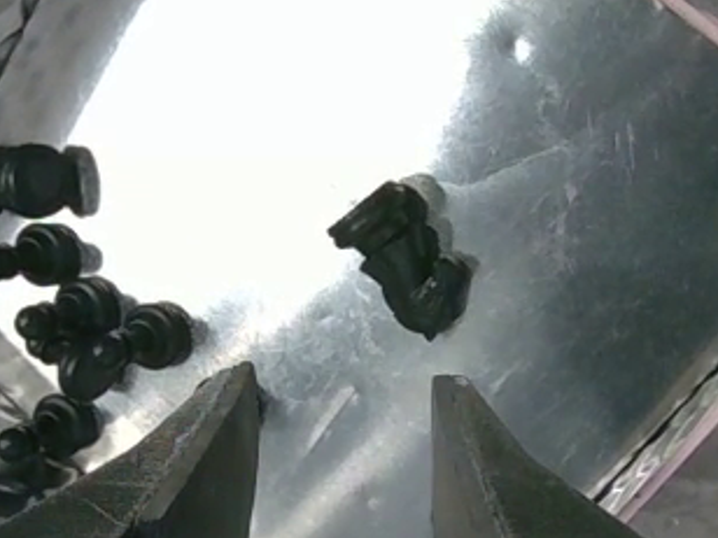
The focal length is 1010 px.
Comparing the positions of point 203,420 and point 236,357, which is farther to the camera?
point 236,357

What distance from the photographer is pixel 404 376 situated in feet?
0.716

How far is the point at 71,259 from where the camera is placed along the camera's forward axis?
0.246 meters

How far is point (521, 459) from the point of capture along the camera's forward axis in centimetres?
10.7

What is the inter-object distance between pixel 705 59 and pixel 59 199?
14.7 centimetres

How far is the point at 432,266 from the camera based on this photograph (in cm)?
20.7

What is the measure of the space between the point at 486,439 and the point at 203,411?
3.4 cm

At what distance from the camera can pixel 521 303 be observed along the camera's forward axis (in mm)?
205

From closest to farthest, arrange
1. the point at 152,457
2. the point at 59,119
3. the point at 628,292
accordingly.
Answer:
the point at 152,457, the point at 628,292, the point at 59,119

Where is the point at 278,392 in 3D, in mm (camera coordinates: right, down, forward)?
(-18, 28, 232)

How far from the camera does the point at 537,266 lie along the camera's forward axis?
0.202 m

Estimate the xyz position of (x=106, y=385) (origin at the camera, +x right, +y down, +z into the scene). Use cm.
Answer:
(-6.0, 2.8, 24.2)

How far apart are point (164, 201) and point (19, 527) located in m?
0.153

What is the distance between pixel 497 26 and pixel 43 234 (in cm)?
11.9

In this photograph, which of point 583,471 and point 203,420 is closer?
point 203,420

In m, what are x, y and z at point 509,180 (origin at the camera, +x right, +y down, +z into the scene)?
(0.030, -0.018, 0.202)

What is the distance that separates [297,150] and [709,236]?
8.8 centimetres

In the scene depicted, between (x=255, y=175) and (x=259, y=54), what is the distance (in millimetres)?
26

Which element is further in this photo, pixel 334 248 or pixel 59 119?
pixel 59 119

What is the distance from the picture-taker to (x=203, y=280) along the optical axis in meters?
0.235

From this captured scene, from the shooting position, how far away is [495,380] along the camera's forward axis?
8.25 inches

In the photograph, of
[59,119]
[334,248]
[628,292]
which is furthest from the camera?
[59,119]

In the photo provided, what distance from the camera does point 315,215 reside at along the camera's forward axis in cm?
22.1
